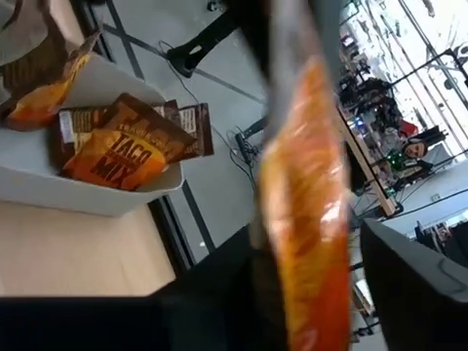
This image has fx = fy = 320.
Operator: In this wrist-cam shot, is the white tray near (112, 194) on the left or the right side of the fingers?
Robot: left
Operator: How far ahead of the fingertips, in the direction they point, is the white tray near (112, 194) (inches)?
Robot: 6.6 in
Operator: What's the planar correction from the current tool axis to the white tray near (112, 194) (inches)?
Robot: 6.5 in to the left, then 2.4 in down
